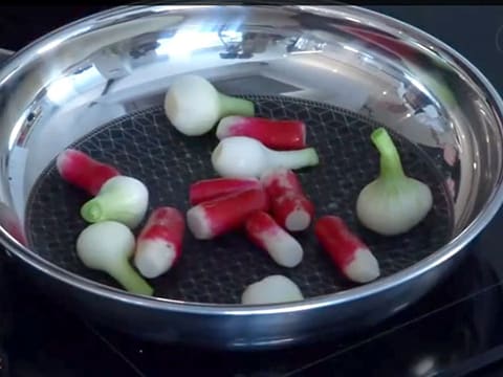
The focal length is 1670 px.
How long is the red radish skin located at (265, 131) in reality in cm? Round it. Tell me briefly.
Around 5 cm, longest side.
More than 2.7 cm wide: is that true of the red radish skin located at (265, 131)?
no
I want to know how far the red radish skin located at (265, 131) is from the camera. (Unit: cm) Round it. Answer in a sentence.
I'd say 97 cm.
